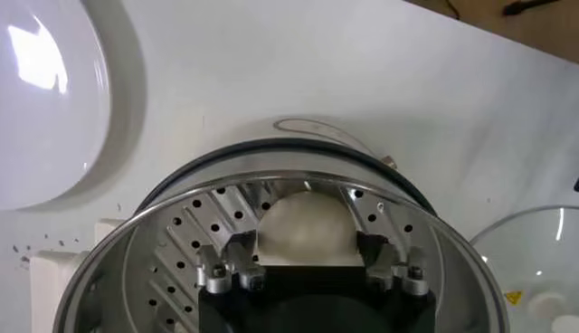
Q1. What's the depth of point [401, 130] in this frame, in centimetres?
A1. 36.8 cm

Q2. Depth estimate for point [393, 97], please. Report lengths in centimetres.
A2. 35.4 cm

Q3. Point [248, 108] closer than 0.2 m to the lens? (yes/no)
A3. no

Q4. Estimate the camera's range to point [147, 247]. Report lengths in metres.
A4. 0.244 m

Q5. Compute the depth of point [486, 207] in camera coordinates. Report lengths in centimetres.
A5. 40.7 cm

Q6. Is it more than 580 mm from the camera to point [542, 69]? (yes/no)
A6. no

